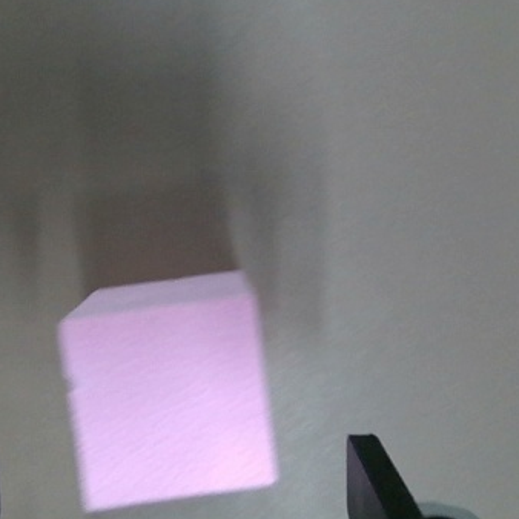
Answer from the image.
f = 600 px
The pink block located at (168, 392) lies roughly 0.7 inches from the fingertips.
